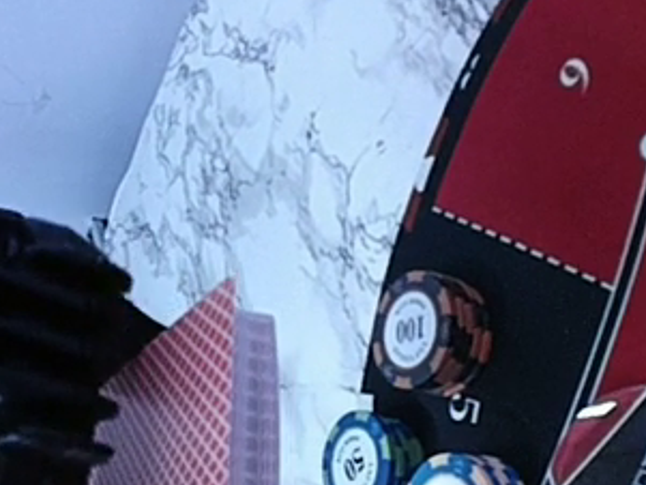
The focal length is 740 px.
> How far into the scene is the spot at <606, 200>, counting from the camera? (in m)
The spot at <606, 200> sits about 0.212 m away.
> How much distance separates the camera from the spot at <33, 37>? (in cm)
Maybe 56.9 cm.
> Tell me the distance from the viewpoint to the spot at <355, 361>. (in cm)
Estimated at 30.2 cm.
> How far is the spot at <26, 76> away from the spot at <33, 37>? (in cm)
The distance is about 3.5 cm.
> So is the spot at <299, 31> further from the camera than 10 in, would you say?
Yep.
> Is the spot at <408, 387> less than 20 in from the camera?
Yep.
